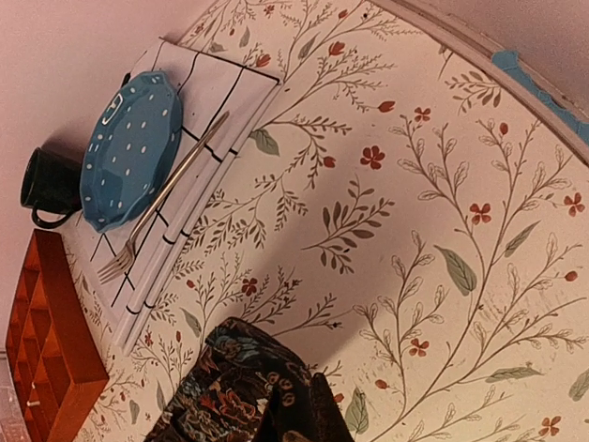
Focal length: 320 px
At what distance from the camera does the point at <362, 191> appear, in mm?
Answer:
206 millimetres
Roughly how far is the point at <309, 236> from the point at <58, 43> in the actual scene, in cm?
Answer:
40.4 centimetres
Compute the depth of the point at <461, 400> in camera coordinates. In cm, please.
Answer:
15.0 centimetres
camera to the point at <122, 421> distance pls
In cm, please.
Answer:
28.6 centimetres
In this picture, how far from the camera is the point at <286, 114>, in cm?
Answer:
24.7 centimetres
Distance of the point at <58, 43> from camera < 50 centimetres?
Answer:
yes
